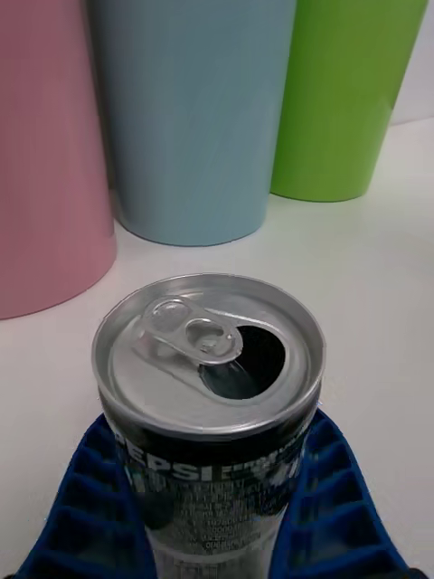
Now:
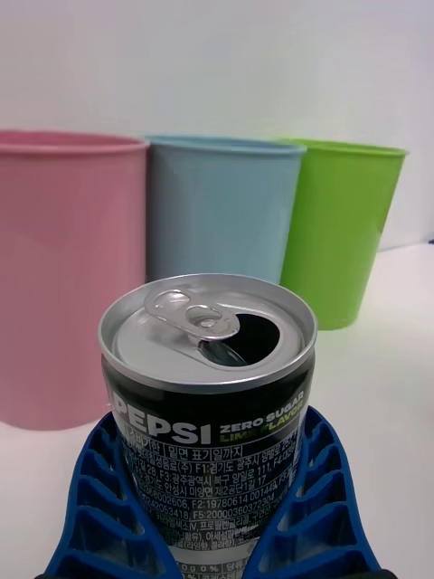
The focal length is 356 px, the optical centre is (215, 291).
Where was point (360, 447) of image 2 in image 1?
[385, 317]
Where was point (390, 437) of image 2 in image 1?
[419, 305]
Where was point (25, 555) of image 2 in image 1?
out of view
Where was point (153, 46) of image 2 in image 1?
out of view
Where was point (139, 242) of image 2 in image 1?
[76, 44]
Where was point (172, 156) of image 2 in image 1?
out of view
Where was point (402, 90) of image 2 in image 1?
out of view
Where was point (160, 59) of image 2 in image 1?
out of view
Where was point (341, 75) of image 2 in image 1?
out of view
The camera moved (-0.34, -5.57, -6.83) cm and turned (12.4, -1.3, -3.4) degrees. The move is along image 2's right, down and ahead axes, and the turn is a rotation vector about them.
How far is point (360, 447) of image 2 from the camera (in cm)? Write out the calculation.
Same point in image 1: (385, 317)
Lens distortion: small
Without the rotation = (385, 317) rotated by (-12.4, 1.3, 3.4) degrees = (399, 409)
Shift in x = 399 − 360 = 39 px
Pixels from centre = 399 − 215 = 184 px
Depth = (focal length × move right − pixels from centre × move ahead) / shift = (356 × (-0.34) − 184 × (-6.83)) / 39 = (-121.04 − (-1256.72)) / 39 = 1135.68 / 39 = 29.1 cm
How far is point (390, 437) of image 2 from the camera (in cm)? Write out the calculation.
Same point in image 1: (419, 305)
Lens distortion: small
Without the rotation = (419, 305) rotated by (-12.4, 1.3, 3.4) degrees = (434, 398)
Shift in x = 434 − 390 = 44 px
Pixels from centre = 434 − 215 = 219 px
Depth = (focal length × move right − pixels from centre × move ahead) / shift = (356 × (-0.34) − 219 × (-6.83)) / 44 = (-121.04 − (-1495.77)) / 44 = 1374.73 / 44 = 31.2 cm
